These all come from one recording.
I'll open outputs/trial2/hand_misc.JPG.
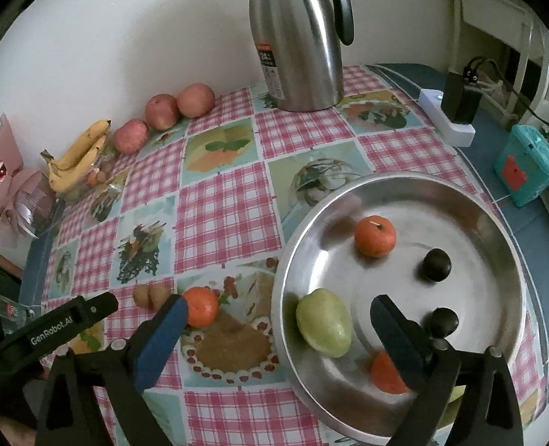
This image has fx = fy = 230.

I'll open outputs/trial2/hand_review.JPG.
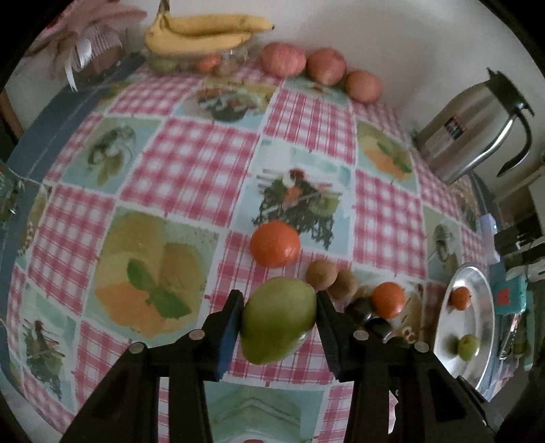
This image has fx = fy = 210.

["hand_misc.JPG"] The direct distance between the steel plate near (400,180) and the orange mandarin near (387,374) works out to 16 centimetres.
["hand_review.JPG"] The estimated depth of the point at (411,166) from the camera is 28 centimetres.
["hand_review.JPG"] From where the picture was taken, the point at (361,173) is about 24 centimetres away.
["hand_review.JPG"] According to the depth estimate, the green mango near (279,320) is 10 centimetres from the camera.
